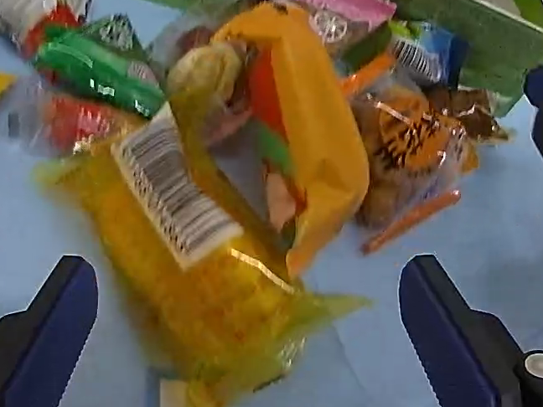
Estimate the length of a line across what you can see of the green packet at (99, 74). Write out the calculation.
Physical span ~ 2.2 cm
Opposite edges: (89, 97), (113, 48)
Apparent span = sqrt((113 - 89)**2 + (97 - 48)**2) = 55 px
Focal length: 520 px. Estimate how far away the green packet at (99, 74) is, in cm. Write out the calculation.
Depth = focal length * physical span / apparent span = 520 * 2.2 / 55 = 20.8 cm
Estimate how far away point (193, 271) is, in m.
0.142
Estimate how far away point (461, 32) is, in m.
0.263
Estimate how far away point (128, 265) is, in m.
0.154
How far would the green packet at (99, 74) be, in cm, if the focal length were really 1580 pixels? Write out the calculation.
Depth = focal length * physical span / apparent span = 1580 * 2.2 / 55 = 63.2 cm
